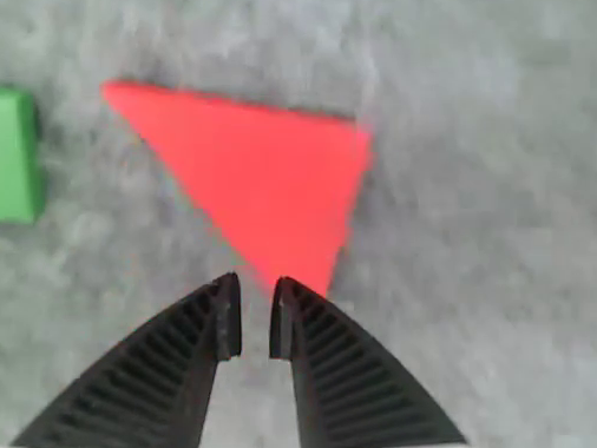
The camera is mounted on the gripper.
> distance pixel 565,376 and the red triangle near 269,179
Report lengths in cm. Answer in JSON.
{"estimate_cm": 13.1}
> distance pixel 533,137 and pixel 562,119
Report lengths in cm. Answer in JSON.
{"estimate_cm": 0.8}
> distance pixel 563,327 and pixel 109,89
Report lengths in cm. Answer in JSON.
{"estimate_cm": 16.3}
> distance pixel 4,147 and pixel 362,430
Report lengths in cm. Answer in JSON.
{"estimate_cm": 11.2}
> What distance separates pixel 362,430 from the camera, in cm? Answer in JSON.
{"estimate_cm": 8.5}
